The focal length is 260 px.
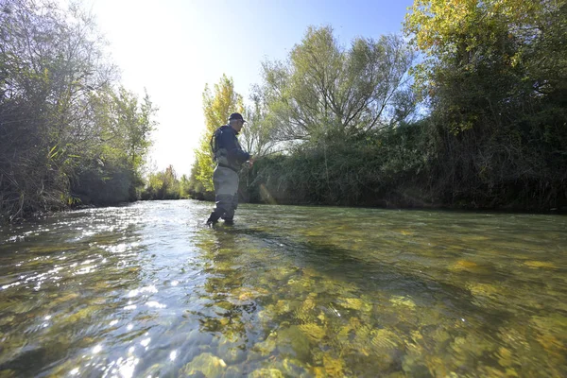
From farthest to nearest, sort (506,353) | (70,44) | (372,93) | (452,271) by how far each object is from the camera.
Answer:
(372,93)
(70,44)
(452,271)
(506,353)

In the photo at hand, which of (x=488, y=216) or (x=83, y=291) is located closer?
(x=83, y=291)

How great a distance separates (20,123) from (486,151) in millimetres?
12792

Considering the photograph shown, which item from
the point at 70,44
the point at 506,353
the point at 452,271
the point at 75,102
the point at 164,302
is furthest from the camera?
the point at 70,44

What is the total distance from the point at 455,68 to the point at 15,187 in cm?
1271

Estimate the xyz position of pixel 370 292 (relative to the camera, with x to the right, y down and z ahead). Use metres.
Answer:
(0.60, 0.71, 1.77)

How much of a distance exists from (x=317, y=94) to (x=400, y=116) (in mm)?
5331

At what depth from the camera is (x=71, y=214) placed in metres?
8.37

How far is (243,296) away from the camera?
1.72 metres

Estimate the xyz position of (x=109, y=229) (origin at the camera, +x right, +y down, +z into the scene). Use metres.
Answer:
(-3.18, 0.73, 4.68)

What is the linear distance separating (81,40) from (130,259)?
40.1 feet

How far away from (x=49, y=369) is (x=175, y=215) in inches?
263

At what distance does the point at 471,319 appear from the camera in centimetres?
139

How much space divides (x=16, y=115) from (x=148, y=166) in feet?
74.1

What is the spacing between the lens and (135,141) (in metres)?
22.7

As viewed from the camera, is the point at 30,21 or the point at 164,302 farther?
the point at 30,21

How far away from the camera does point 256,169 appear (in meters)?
19.0

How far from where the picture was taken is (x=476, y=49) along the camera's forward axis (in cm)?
868

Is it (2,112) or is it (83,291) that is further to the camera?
(2,112)

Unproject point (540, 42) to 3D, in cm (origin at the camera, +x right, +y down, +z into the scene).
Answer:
(772, -439, 772)

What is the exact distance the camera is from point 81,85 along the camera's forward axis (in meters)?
8.77

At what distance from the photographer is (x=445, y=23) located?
868 centimetres

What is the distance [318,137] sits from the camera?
47.8 ft
